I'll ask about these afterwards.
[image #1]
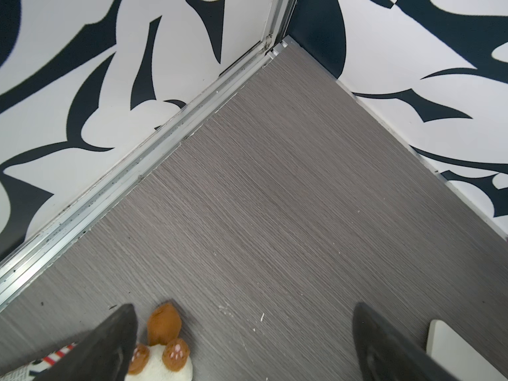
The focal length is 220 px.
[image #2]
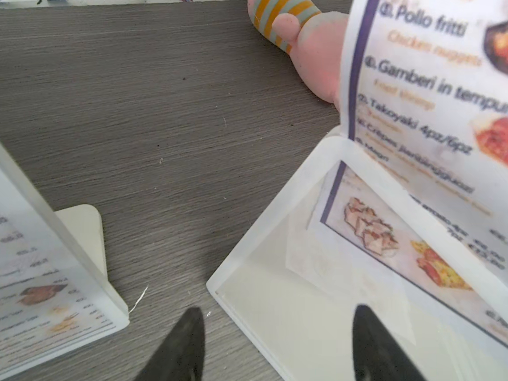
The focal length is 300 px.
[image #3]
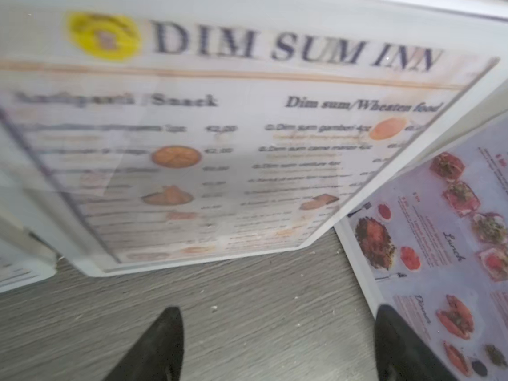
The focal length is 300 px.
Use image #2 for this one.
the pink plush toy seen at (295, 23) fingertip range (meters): 0.311
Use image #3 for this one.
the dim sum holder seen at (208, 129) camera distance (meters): 0.099
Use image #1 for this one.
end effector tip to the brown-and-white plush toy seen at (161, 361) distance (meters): 0.206
